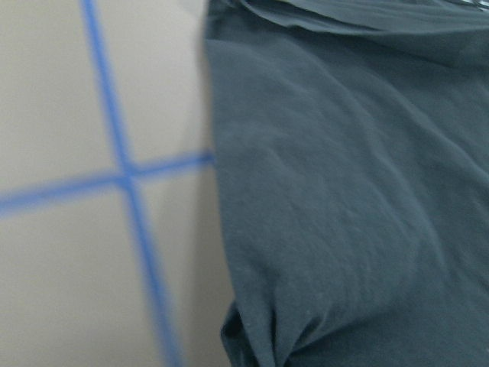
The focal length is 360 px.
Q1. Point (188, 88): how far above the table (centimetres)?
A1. Approx. 0.0 centimetres

